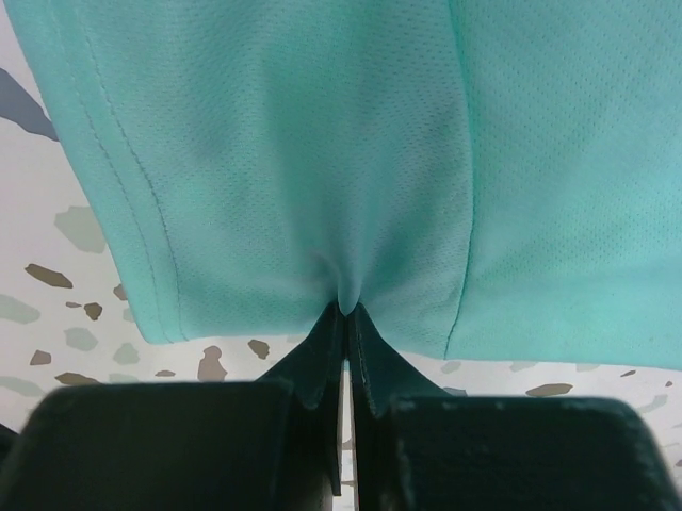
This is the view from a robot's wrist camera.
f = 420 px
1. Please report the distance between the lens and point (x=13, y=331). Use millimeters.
156
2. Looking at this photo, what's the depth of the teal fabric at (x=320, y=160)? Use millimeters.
108
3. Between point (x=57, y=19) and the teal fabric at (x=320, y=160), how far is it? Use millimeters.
62
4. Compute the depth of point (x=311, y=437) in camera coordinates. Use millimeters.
48
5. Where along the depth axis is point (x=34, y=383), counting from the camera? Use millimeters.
182
